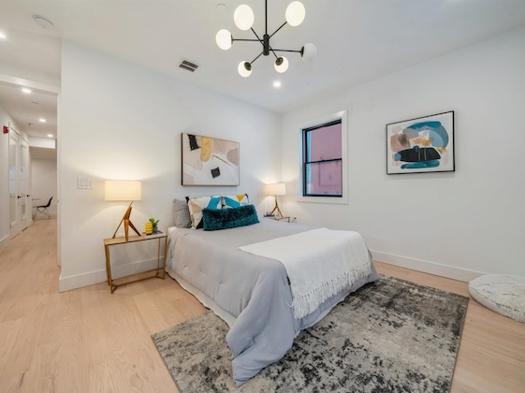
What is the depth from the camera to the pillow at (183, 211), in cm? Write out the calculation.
Opposite edges: (180, 198), (182, 228)
Physical span across the view ≈ 40.3 cm
Span in the image = √((182 - 180)² + (228 - 198)²) = 30 px
Focal length ≈ 220 px
Distance from the camera = focal length · physical span / span in the image = 220 · 40.3 / 30 = 295.5 cm
